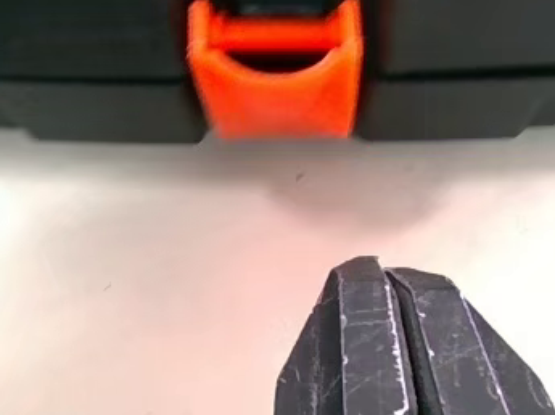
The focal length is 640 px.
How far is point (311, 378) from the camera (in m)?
0.068
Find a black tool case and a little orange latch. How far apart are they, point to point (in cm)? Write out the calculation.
Black tool case: at (485, 50), depth ≈ 12.0 cm
Little orange latch: at (253, 105), depth ≈ 11.4 cm
Gap across the image ≈ 4.4 cm
Depth gap = 12.0 - 11.4 = 0.6 cm
Total distance = √(gap across the image² + depth gap²) = √(4.4² + 0.6²) = 4.4 cm
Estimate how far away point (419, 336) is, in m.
0.072
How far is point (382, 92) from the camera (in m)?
0.128
